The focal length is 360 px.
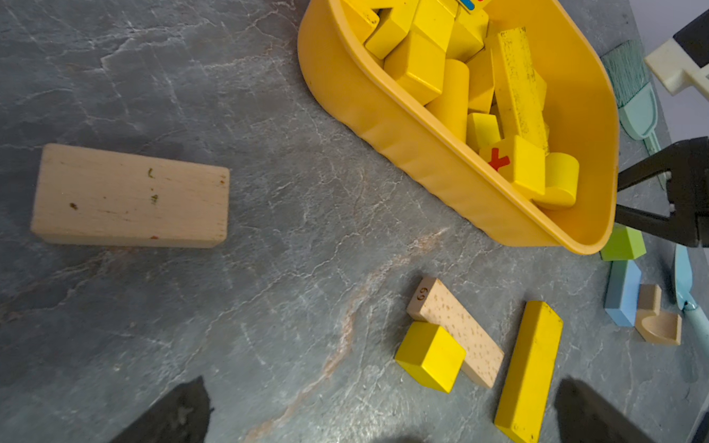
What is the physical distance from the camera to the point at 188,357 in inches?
6.43

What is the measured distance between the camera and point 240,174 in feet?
0.603

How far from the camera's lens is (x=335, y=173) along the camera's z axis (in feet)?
0.693

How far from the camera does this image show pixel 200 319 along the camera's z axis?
0.167 metres

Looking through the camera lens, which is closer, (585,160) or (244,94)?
(244,94)

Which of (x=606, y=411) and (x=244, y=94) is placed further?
(x=244, y=94)

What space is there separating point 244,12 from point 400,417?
0.763 ft

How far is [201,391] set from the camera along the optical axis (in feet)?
0.332

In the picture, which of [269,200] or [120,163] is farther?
[269,200]

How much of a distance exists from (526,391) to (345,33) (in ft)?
0.786

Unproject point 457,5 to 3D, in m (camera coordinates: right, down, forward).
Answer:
(0.072, -0.141, 0.238)

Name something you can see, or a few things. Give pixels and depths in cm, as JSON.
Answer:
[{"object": "bar", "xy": [528, 372], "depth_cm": 24.9}]

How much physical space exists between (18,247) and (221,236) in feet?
0.236

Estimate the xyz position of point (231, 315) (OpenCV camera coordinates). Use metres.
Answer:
(-0.058, 0.041, 0.174)

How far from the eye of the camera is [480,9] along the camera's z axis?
238 millimetres

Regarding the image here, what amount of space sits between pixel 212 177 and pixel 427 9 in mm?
169

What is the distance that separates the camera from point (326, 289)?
7.85 inches

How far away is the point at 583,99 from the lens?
0.278 m
